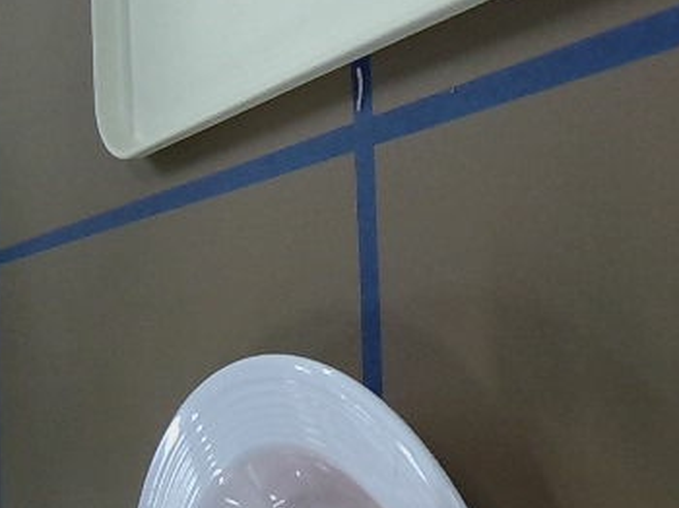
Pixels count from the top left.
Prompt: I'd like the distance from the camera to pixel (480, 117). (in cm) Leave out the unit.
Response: 26.6

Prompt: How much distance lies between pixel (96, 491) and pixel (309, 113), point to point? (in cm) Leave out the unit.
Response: 26.0

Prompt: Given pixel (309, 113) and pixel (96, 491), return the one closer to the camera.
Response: pixel (309, 113)

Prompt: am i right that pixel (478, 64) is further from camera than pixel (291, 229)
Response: no

